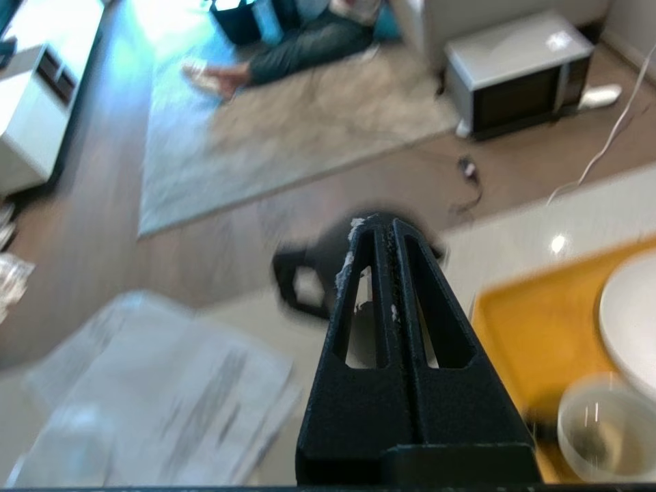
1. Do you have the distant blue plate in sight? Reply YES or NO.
NO
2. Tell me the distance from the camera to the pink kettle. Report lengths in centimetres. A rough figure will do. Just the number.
not in this picture
